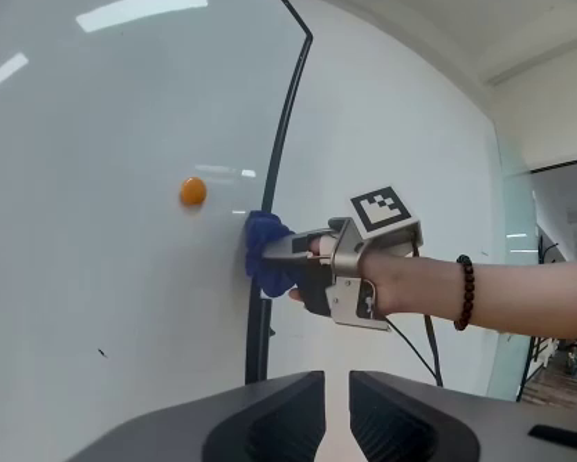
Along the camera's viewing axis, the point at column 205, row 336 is 244 millimeters out.
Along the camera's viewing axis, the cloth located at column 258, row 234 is 277 millimeters out.
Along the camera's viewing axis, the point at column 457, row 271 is 167 millimeters out.
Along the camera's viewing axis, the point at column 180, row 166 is 231 millimeters out.
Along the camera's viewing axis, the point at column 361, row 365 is 585 millimeters out.
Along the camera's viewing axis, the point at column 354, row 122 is 728 millimeters out.
